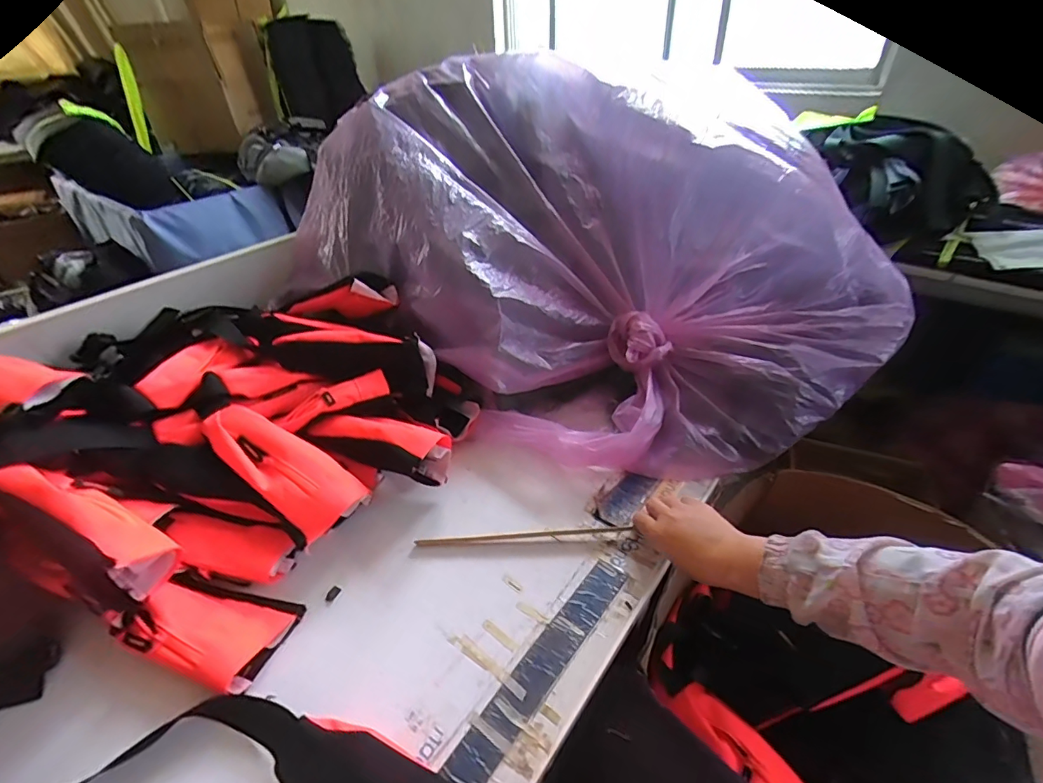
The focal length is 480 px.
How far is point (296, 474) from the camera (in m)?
0.59
